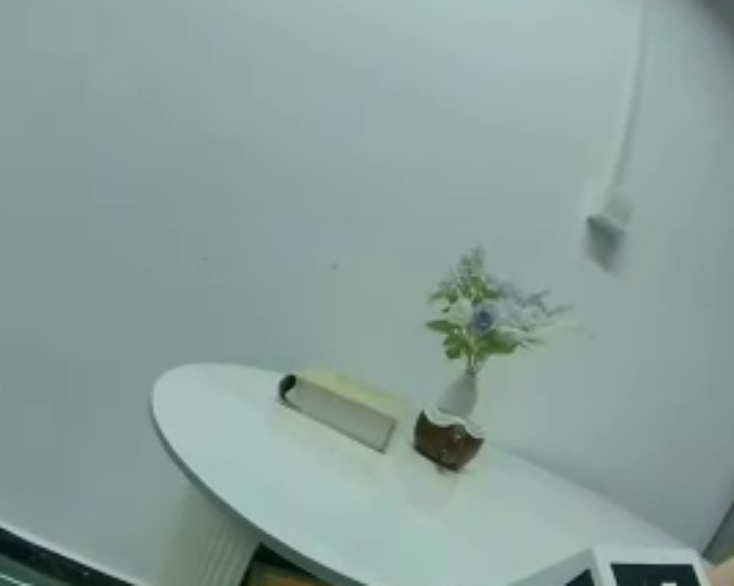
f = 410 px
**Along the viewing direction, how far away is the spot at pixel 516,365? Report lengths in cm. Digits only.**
91.2

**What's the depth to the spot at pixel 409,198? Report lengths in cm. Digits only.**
85.3

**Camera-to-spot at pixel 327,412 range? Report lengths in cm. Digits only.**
51.5

